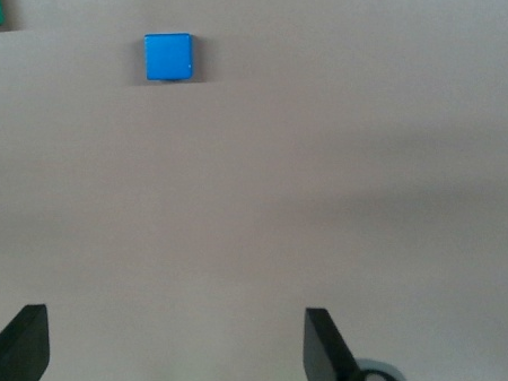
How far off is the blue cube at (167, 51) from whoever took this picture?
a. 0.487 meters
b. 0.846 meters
a.
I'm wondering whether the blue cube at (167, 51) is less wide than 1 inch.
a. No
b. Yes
a.
